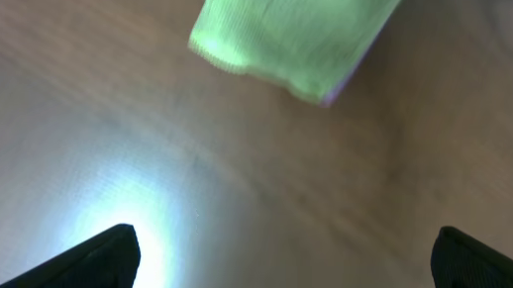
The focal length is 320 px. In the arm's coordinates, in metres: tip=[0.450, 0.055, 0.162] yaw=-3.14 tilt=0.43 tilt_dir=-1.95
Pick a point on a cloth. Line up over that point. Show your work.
Cloth: at (301, 3)
Spot straight below the gripper: (246, 156)
Error right in the image ≈ 0.030 m
Error up in the image ≈ 0.105 m
Image right, in the arm's axes = (cos(yaw), sin(yaw)) = (cos(-3.14), sin(-3.14)) = (-1.000, -0.002)
Image up, in the arm's axes = (-sin(yaw), cos(yaw)) = (0.002, -1.000)
Move = error right × image right + error up × image up = 0.030 × (-1.000, -0.002) + 0.105 × (0.002, -1.000) = (-0.030, -0.105) m
New position = tip + move = (0.450, 0.055) + (-0.030, -0.105) = (0.420, -0.050) m
Distance to move = √((-0.030)² + (-0.105)²) = 0.109 m
Lined up to begin with (within 0.02 m)? 0.109 ≥ 0.02, so no
